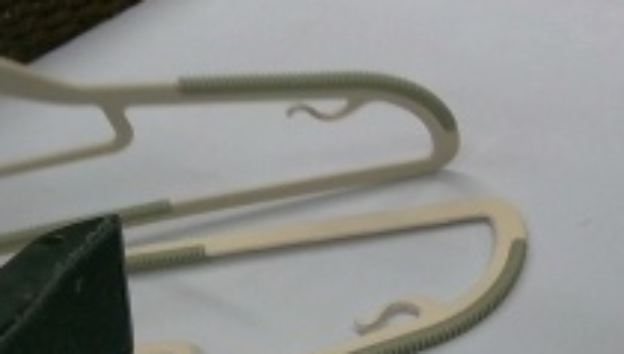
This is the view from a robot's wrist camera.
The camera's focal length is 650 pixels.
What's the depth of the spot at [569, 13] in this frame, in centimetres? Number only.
40.0
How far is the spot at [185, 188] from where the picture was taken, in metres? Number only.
0.331
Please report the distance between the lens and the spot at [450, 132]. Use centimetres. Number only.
29.4
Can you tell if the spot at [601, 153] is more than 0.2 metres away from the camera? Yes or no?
yes
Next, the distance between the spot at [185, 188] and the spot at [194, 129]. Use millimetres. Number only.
58
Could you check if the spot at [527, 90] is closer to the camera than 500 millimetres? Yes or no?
yes
